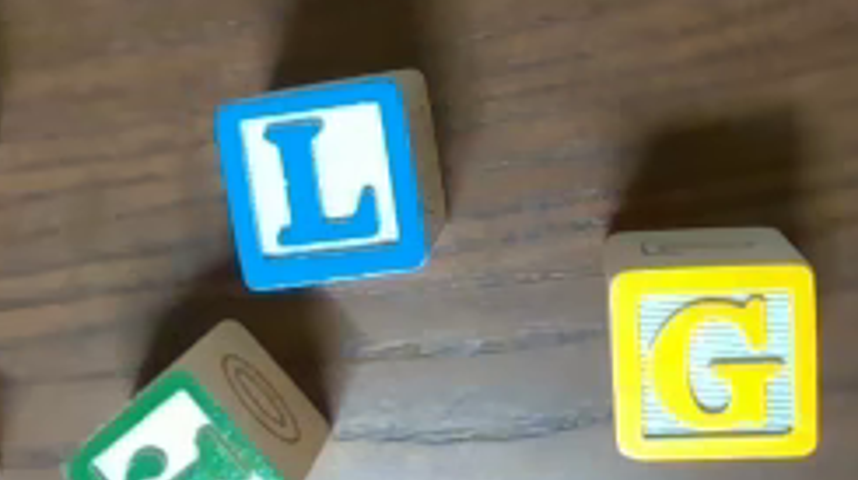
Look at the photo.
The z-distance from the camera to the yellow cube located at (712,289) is 0.17 m.
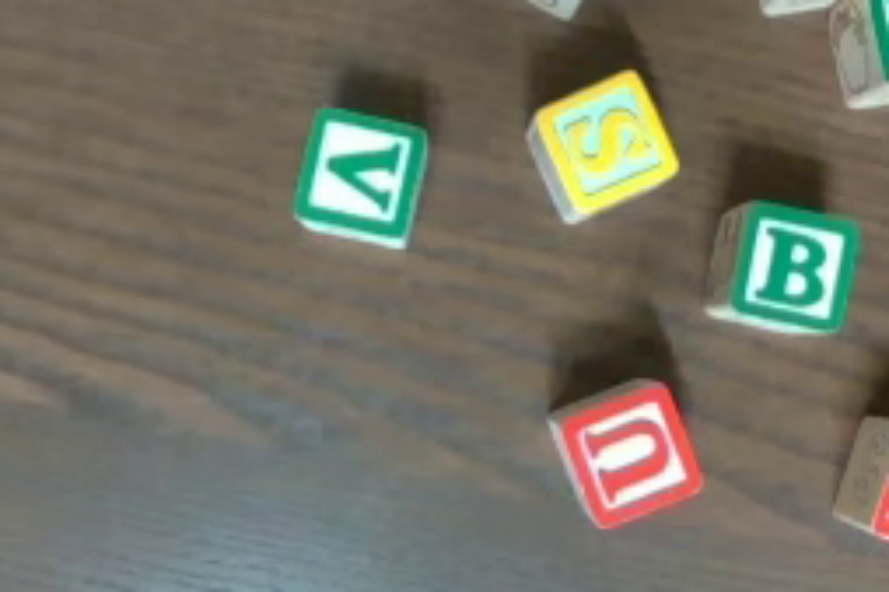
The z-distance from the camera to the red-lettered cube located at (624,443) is 0.29 m.
